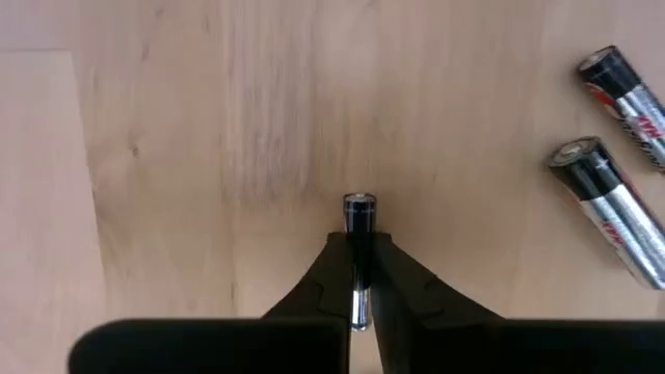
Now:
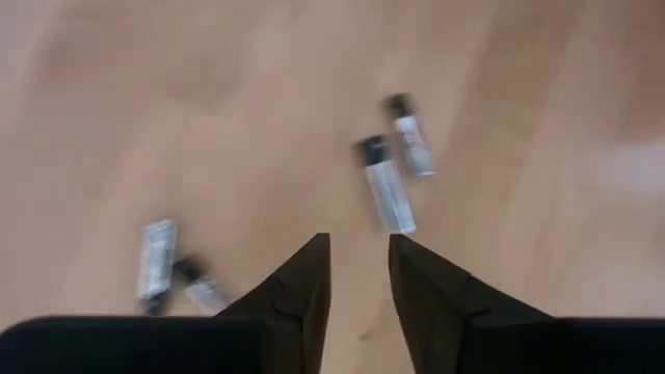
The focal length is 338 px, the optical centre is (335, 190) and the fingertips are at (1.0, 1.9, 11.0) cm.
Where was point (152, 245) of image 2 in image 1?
out of view
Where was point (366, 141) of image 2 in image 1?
[569, 159]
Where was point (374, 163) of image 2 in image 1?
[604, 193]
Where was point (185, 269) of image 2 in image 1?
out of view
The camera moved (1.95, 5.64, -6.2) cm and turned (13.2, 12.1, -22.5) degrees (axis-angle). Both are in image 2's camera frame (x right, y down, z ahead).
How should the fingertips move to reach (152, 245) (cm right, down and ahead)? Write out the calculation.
Same point in image 1: out of view, so can't triangulate
Estimated depth ≈ 14.4 cm
Right of the camera = (x - centre x) × depth / focal length = (152 - 335) × 14.4 / 338 = -7.8 cm
Down from the camera = (y - centre y) × depth / focal length = (245 - 190) × 14.4 / 338 = 2.3 cm
Offset = (right, down, depth) - fingertips = (-7.8, 2.3, 14.4) - (1.0, 1.9, 11.0) = (-8.8, 0.4, 3.4) cm
Would the fingertips close on that exact spot? no
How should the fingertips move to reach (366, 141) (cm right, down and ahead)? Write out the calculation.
Same point in image 1: (569, 159)
Lens distortion: small
Corrected for the turn = (569, 159) rotated by (-13.2, -12.1, 22.5) degrees = (463, 307)
Shift in y = 307 - 141 = 166 px
Pixels from centre = 307 - 190 = 117 px
Depth = (focal length × move down - pixels from centre × move ahead) / shift = (338 × 5.64 - 117 × (-6.2)) / 166 = (1906.32 - (-725.4)) / 166 = 2631.72 / 166 = 15.9 cm
Right of the camera = (x - centre x) × depth / focal length = (366 - 335) × 15.9 / 338 = 1.5 cm
Down from the camera = (y - centre y) × depth / focal length = (141 - 190) × 15.9 / 338 = -2.3 cm
Offset = (right, down, depth) - fingertips = (1.5, -2.3, 15.9) - (1.0, 1.9, 11.0) = (0.5, -4.2, 4.9) cm
Would the fingertips close on that exact spot? no
